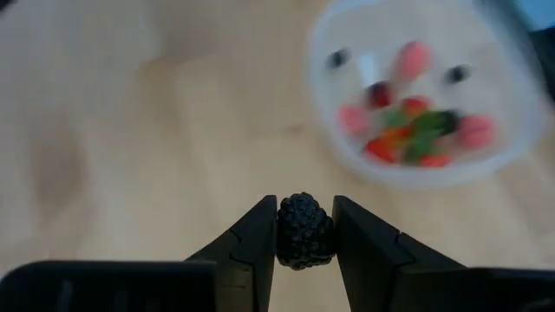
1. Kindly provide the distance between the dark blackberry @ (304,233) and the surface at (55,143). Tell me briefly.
roughly 24.4 cm
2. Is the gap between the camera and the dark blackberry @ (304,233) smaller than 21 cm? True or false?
True.
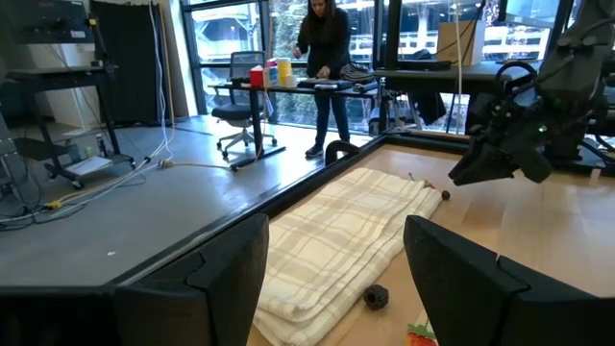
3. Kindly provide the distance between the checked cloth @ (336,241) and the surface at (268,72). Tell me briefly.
roughly 238.6 cm
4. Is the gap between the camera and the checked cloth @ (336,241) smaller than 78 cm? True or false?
True.
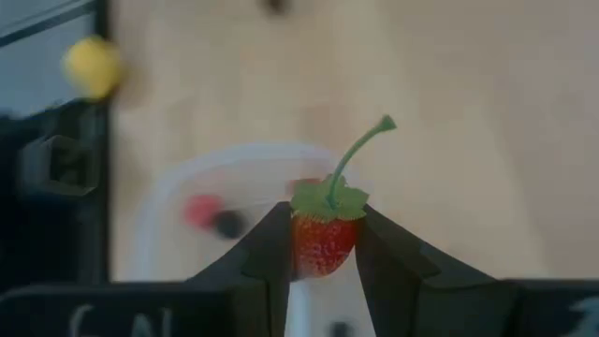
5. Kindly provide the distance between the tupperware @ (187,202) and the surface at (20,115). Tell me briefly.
roughly 26.6 cm
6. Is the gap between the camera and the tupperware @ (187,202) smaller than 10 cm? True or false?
False.
